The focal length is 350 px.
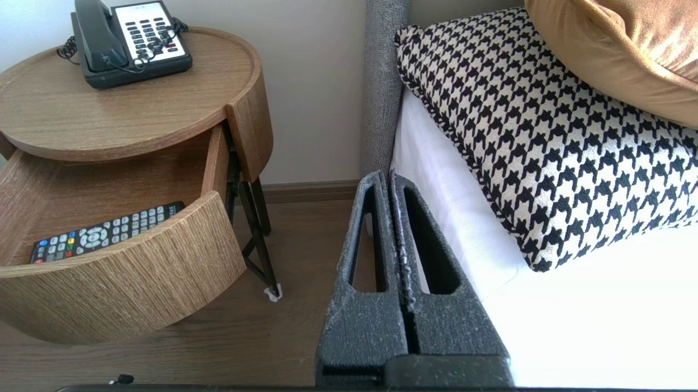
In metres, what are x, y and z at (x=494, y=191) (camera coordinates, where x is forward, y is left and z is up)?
(0.296, -0.123, 0.006)

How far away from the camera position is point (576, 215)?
250mm

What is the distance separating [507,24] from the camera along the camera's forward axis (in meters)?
0.386

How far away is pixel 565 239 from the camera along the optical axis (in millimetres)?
250

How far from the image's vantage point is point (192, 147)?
0.462 metres

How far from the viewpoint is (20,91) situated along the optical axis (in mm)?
454

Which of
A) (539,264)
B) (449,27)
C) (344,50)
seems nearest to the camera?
(539,264)

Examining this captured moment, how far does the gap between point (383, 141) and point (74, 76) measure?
1.482ft

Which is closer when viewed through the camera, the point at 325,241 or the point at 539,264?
the point at 539,264

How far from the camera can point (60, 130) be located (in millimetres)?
391

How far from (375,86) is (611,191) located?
0.310m

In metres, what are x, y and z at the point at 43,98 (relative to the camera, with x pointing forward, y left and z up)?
(0.445, 0.394, 0.130)

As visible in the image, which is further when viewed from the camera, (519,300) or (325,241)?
(325,241)

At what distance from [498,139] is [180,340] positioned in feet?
2.604

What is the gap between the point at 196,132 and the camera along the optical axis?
15.70 inches

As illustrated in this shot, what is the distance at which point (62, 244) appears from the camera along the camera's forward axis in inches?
13.91

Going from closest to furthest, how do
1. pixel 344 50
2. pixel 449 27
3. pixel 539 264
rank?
pixel 539 264
pixel 449 27
pixel 344 50

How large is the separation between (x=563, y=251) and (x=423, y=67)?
24.2 centimetres

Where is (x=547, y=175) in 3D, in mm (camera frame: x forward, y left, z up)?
(262, -149, 18)

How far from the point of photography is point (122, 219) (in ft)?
1.199

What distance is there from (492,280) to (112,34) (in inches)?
21.69

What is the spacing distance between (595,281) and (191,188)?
43.4 centimetres

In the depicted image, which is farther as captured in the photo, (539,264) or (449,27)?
(449,27)
